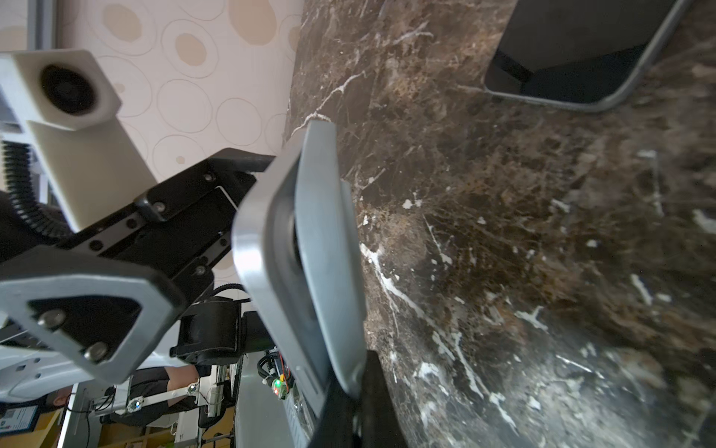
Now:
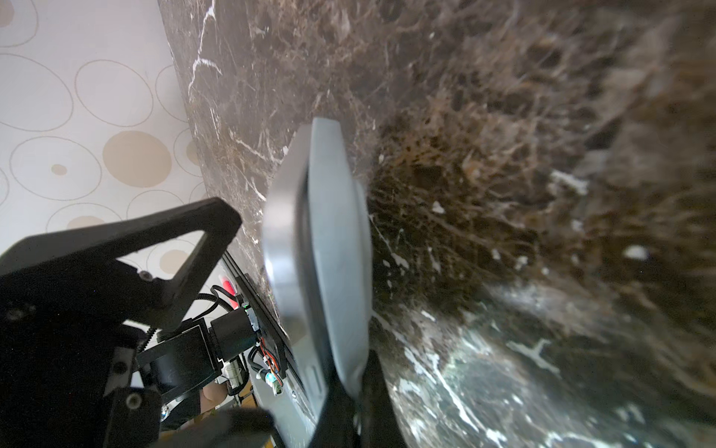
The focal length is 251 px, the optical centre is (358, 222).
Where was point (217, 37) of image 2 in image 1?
[339, 103]
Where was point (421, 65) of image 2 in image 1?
[486, 139]
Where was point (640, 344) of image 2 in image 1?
[593, 299]
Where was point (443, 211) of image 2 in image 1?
[485, 222]
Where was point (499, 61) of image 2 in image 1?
[530, 142]
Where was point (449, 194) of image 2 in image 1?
[490, 212]
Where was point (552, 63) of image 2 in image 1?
[556, 147]
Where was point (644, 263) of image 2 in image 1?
[596, 249]
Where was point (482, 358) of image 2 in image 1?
[495, 329]
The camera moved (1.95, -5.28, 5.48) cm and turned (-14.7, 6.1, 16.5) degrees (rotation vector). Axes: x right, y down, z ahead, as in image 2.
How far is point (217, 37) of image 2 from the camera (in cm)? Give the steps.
Same point in image 1: (339, 103)
Lens distortion: small, but non-square pixels can throw off triangulation
Estimated depth ≈ 23.6 cm
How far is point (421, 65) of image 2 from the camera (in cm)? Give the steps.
Same point in image 1: (486, 139)
Lens distortion: small, but non-square pixels can throw off triangulation
Estimated depth ≈ 8.5 cm
